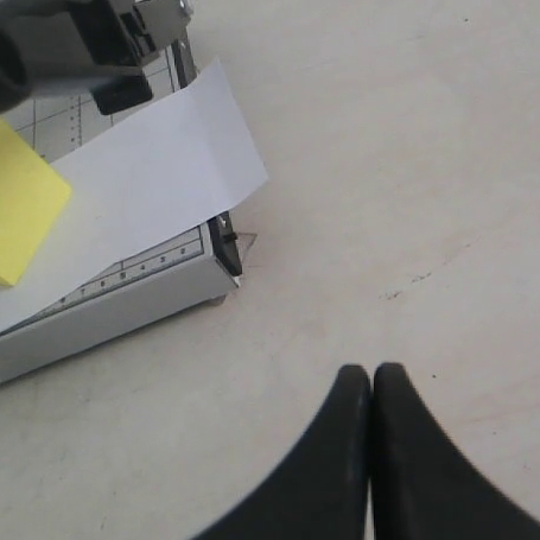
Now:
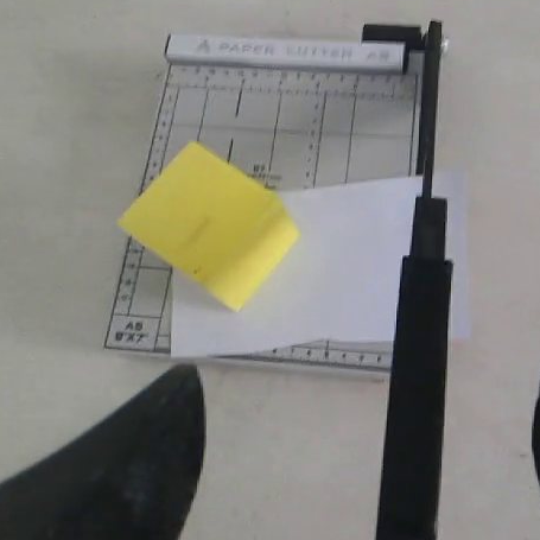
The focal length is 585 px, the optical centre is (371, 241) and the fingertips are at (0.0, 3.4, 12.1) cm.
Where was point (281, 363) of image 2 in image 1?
[72, 308]
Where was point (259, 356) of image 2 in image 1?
[45, 313]
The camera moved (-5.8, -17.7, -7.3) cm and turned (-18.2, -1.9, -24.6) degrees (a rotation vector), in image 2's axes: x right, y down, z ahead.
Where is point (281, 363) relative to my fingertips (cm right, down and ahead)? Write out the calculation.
In image 1: (72, 308)
Lens distortion: small
With the camera's turn undone = (72, 308) rotated by (18.2, 1.9, 24.6) degrees = (121, -6)
Disparity in y = -6 - 363 = -369 px
Pixels from centre = -6 - 241 = -247 px
Depth = (focal length * move down - pixels from centre * move ahead) / disparity = (585 * (-17.7) - (-247) * (-7.3)) / (-369) = (-10354.5 - 1803.1) / (-369) = -12157.6 / (-369) = 32.9 cm
Right of the camera = (x - centre x) * depth / focal length = (281 - 371) * 32.9 / 585 = -5.1 cm
Down from the camera = (y - centre y) * depth / focal length = (363 - 241) * 32.9 / 585 = 6.9 cm
Offset = (right, down, depth) - fingertips = (-5.1, 6.9, 32.9) - (0.0, 3.4, 12.1) = (-5.1, 3.5, 20.8) cm
Would the fingertips close on that exact spot? no
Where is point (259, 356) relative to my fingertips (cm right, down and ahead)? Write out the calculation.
In image 1: (45, 313)
Lens distortion: small
With the camera's turn undone = (45, 313) rotated by (18.2, 1.9, 24.6) degrees = (94, -13)
Disparity in y = -13 - 356 = -369 px
Pixels from centre = -13 - 241 = -254 px
Depth = (focal length * move down - pixels from centre * move ahead) / disparity = (585 * (-17.7) - (-254) * (-7.3)) / (-369) = (-10354.5 - 1854.2) / (-369) = -12208.7 / (-369) = 33.1 cm
Right of the camera = (x - centre x) * depth / focal length = (259 - 371) * 33.1 / 585 = -6.3 cm
Down from the camera = (y - centre y) * depth / focal length = (356 - 241) * 33.1 / 585 = 6.5 cm
Offset = (right, down, depth) - fingertips = (-6.3, 6.5, 33.1) - (0.0, 3.4, 12.1) = (-6.3, 3.1, 21.0) cm
Would the fingertips close on that exact spot? no
